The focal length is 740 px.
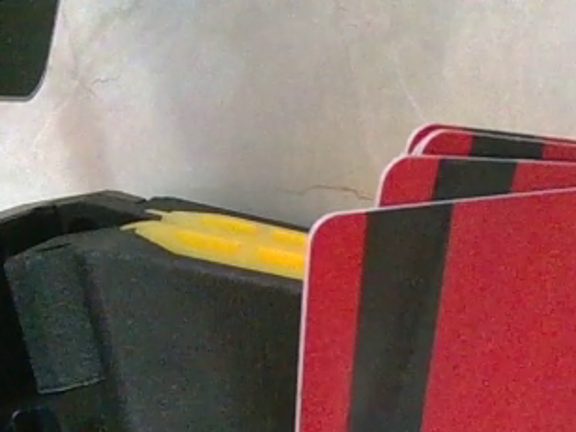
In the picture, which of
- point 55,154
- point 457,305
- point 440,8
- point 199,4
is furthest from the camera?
point 55,154

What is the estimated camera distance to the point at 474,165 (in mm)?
85

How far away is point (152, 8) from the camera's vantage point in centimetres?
17.3

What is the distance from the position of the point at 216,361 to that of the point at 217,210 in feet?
0.203

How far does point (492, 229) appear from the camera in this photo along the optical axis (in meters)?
0.083

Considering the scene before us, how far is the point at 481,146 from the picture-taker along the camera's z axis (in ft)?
0.309

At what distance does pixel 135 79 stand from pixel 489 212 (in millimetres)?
117

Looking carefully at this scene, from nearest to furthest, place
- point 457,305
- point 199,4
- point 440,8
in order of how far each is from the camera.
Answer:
point 457,305
point 440,8
point 199,4

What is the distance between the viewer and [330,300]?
80 millimetres

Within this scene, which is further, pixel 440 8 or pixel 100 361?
pixel 440 8

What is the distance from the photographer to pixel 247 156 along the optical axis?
16.3 cm

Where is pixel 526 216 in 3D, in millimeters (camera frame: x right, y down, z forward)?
(27, 0, 84)

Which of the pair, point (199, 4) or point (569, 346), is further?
point (199, 4)

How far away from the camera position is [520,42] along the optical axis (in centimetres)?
12.8

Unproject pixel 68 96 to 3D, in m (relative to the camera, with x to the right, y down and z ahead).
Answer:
(-0.056, -0.030, 0.192)

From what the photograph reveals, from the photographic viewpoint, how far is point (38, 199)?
0.670 feet

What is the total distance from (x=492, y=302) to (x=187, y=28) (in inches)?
4.20

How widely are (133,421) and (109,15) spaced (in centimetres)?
11.3

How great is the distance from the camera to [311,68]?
15.1cm

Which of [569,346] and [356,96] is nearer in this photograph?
[569,346]

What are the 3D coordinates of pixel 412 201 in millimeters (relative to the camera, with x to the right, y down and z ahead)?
(14, -2, 85)

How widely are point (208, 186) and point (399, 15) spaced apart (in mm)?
57
